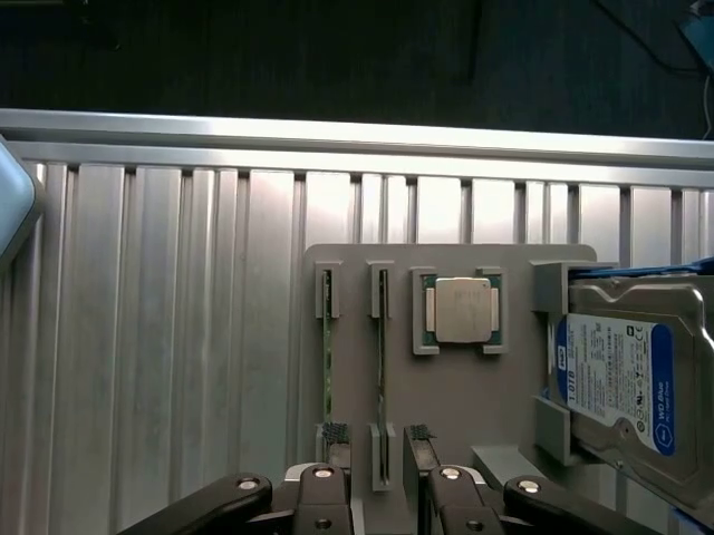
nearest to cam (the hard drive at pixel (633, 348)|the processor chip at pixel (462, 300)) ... hard drive
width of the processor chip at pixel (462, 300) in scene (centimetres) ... 3.8
